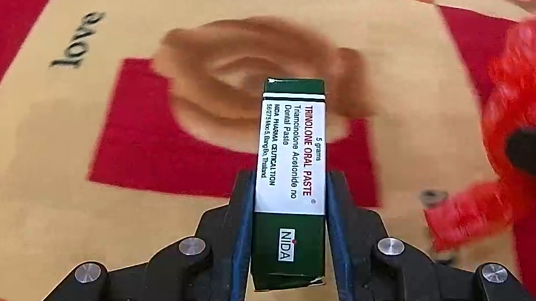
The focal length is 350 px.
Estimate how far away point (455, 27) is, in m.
0.27
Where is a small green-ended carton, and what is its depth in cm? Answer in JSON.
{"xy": [289, 197], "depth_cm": 10.8}
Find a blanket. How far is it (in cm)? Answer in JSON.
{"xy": [52, 101], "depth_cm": 18.7}
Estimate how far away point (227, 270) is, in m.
0.07
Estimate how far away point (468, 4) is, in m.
0.29
